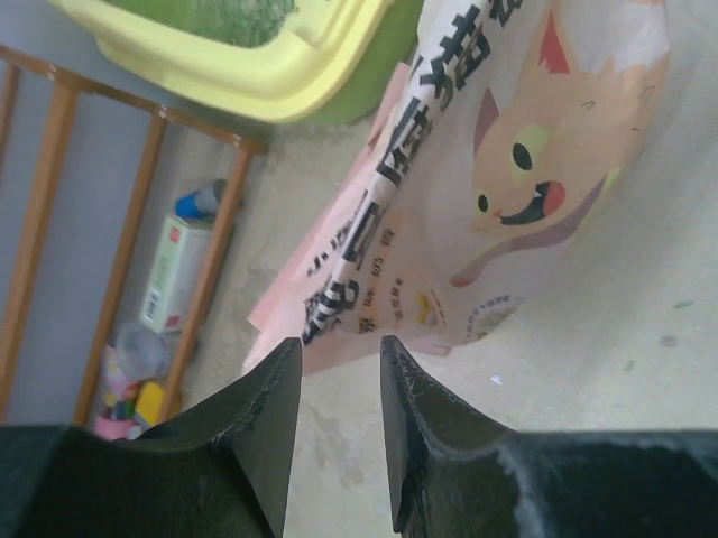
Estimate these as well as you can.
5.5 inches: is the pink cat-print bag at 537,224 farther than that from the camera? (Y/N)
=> Y
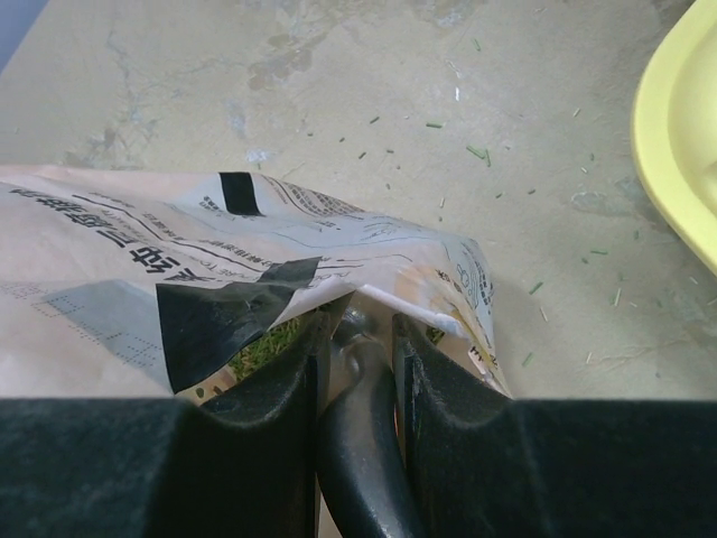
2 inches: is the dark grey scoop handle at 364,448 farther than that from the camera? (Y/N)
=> Y
